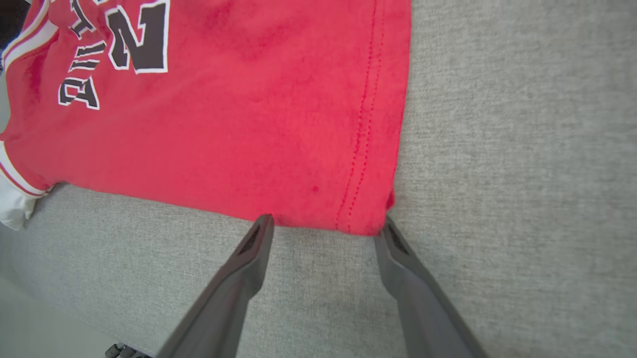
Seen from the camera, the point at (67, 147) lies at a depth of 17.8 cm.
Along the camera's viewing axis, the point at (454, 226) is 9.7 cm out.
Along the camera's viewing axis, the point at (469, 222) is 9.6 cm out.
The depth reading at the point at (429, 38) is 10.4 cm.
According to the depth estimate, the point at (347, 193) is 10.7 cm from the camera.
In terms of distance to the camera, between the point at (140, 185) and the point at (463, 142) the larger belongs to the point at (140, 185).
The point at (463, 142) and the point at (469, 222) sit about 3.1 cm from each other.
